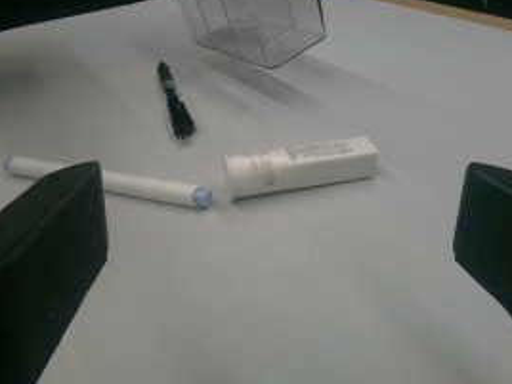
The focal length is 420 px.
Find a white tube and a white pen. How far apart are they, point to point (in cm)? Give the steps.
White tube: at (320, 163), depth ≈ 23.6 cm
White pen: at (180, 193), depth ≈ 23.6 cm
Offset in the image plane ≈ 8.1 cm
Depth offset = 23.6 − 23.6 = 0.0 cm
Straight-line distance = √(offset in the image plane² + depth offset²) = √(8.1² + 0.0²) = 8.1 cm
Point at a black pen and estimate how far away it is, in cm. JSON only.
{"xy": [182, 123], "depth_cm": 30.3}
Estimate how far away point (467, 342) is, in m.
0.164
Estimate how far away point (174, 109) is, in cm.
31.9
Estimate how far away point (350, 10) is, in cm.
52.1
